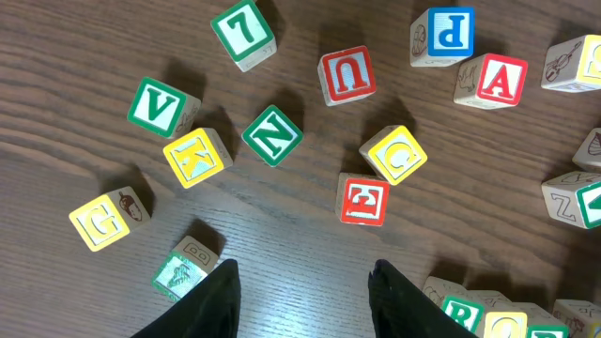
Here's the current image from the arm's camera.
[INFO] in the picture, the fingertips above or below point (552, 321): Above
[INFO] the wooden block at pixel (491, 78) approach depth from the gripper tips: 129 mm
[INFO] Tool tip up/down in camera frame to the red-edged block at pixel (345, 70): Up
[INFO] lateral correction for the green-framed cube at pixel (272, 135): Left
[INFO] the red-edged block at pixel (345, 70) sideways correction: Right: 27 mm
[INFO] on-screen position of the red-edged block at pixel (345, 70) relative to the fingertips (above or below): Above
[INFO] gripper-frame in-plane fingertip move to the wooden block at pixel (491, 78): Right: 121 mm / up: 39 mm
